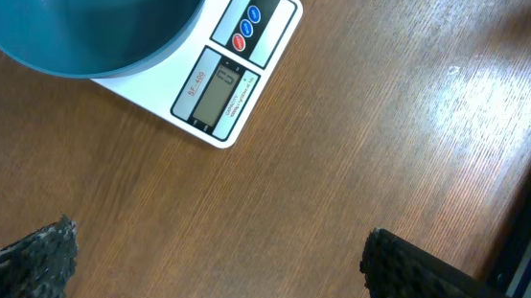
axial distance tip to the blue TARE button @ (x=253, y=11) ... 0.23 meters
axial distance tip to the scale @ (x=197, y=84) ... 0.19 meters
the scale @ (x=197, y=84) sideways correction ... left: 0.02 meters
the blue TARE button @ (x=253, y=11) above/below tool axis (wrist cam) ... up: 0.05 meters
